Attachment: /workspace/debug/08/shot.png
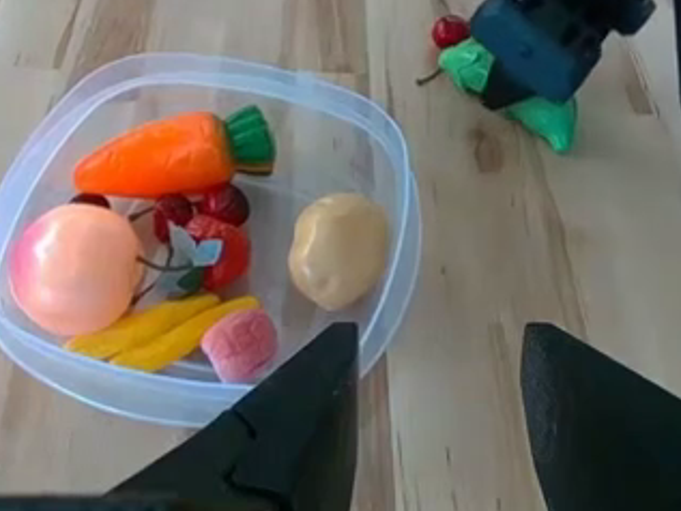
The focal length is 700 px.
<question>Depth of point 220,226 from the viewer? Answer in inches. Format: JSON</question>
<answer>{"value_in": 12.5}</answer>
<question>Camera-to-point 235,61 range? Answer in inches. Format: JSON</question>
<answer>{"value_in": 16.5}</answer>
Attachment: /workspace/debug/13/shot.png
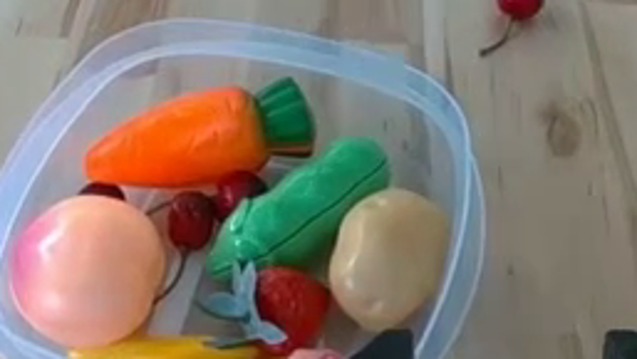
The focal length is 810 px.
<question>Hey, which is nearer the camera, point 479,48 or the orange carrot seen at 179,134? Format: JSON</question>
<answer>{"value": "orange carrot seen at 179,134"}</answer>
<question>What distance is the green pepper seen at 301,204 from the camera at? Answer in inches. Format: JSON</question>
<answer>{"value_in": 12.7}</answer>
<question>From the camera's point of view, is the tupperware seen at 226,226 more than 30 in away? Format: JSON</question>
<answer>{"value": false}</answer>
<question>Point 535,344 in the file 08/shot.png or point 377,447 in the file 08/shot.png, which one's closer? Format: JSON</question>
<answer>{"value": "point 535,344 in the file 08/shot.png"}</answer>
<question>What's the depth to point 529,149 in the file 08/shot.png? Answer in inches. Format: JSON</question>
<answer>{"value_in": 15.7}</answer>
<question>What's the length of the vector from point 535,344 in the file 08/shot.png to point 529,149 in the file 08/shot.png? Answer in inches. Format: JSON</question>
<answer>{"value_in": 12.6}</answer>
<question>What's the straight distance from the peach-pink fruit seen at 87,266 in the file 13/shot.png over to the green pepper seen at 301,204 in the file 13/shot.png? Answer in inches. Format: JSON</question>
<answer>{"value_in": 3.2}</answer>
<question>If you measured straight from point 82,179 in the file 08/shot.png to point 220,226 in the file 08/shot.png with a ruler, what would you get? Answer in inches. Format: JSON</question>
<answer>{"value_in": 2.7}</answer>
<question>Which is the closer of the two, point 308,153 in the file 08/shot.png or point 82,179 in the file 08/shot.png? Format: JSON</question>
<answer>{"value": "point 82,179 in the file 08/shot.png"}</answer>
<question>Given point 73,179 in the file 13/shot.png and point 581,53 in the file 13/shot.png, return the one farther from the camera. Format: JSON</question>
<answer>{"value": "point 581,53 in the file 13/shot.png"}</answer>
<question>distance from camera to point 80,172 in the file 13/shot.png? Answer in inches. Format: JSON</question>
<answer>{"value_in": 14.5}</answer>
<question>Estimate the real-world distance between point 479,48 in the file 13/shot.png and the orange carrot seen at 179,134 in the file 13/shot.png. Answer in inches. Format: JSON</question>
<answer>{"value_in": 7.0}</answer>
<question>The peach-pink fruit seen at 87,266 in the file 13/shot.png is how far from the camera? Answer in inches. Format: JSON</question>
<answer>{"value_in": 11.6}</answer>
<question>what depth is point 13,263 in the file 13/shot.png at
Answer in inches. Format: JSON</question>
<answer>{"value_in": 12.0}</answer>
